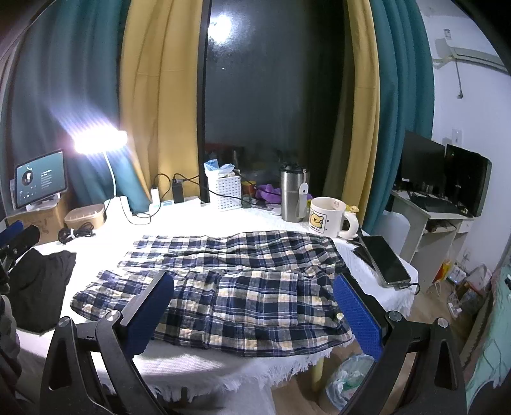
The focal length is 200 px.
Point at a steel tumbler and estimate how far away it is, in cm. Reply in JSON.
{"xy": [292, 195], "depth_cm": 53.6}
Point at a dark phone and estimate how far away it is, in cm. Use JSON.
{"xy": [383, 259], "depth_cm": 36.4}
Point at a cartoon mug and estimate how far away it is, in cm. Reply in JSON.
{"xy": [329, 217], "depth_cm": 46.6}
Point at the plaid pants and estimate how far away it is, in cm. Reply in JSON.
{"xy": [224, 287], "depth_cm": 29.2}
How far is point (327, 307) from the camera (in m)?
0.25
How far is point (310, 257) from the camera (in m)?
0.40
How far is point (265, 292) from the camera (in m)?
0.29
